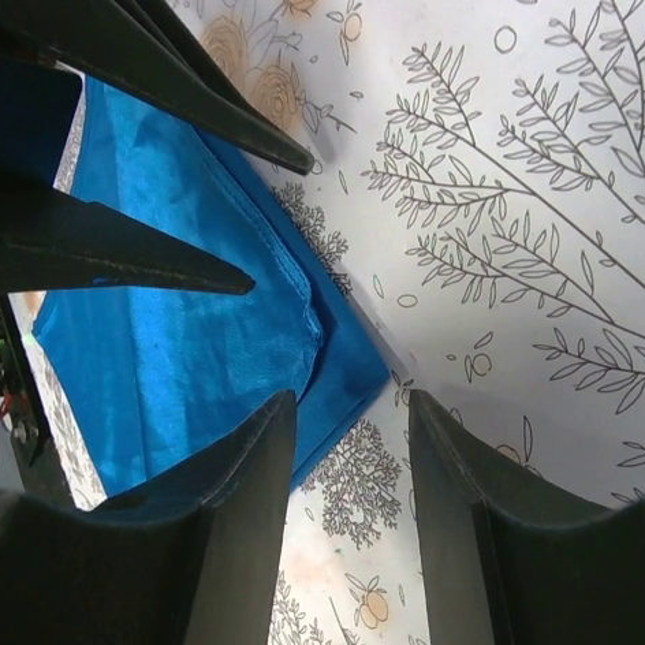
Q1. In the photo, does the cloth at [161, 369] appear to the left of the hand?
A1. Yep

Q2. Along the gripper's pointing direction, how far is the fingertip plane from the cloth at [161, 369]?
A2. 7.8 cm

